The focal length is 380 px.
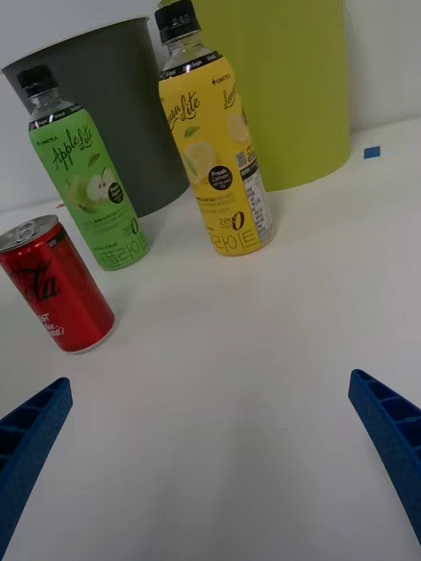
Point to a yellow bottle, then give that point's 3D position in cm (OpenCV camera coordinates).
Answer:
(217,147), at (0.6, -10.8, 30.3)

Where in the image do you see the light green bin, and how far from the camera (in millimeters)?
(284,74), 383 millimeters

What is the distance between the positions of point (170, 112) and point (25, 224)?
14.6 cm

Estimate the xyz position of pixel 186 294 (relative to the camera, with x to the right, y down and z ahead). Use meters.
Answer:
(-0.021, 0.012, 0.336)

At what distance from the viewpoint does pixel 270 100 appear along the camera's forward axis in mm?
398

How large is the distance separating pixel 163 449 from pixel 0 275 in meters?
0.429

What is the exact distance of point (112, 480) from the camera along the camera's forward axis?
0.205 meters

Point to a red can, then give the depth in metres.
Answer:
(54, 284), 0.278 metres

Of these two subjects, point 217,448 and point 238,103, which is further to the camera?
point 238,103

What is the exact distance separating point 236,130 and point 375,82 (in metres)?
0.332

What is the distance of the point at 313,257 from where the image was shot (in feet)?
1.046

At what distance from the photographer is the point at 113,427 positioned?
236 millimetres

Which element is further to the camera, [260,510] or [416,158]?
[416,158]

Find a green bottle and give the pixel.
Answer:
(86,185)

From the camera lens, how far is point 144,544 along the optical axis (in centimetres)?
17.3

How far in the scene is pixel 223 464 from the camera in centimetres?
19.3

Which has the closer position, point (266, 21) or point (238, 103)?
point (238, 103)

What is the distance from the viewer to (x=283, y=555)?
15.2 cm

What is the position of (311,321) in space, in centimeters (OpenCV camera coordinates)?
(6.9, 2.8, 25.7)

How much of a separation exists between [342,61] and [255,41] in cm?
11.3

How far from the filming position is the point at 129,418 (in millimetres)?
238

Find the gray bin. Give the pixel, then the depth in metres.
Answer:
[127, 93], 0.462 metres
